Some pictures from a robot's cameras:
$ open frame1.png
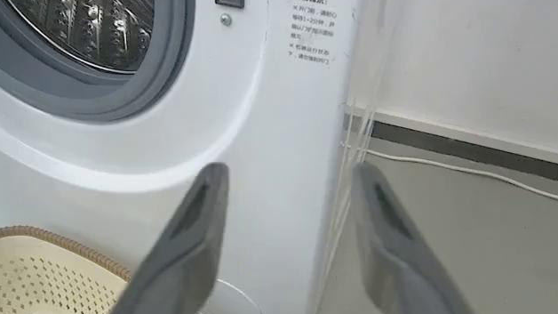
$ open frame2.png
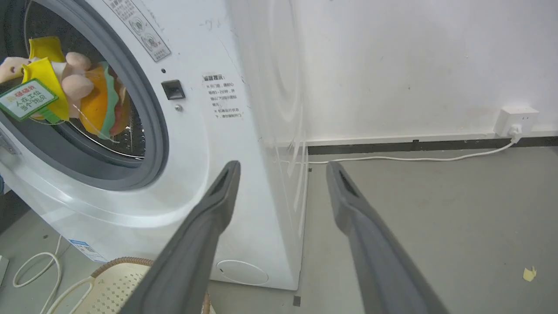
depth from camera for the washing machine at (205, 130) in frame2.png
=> 25.0 centimetres.
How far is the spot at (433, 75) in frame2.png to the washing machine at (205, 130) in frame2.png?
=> Estimated: 71.2 centimetres.
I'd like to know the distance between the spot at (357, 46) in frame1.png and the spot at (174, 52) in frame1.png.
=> Roughly 15.8 centimetres.
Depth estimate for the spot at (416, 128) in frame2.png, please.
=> The depth is 73.9 centimetres.
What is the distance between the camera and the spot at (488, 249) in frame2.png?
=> It's about 48.1 centimetres away.
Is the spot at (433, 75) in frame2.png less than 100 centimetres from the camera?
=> yes
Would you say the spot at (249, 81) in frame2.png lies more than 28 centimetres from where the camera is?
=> no
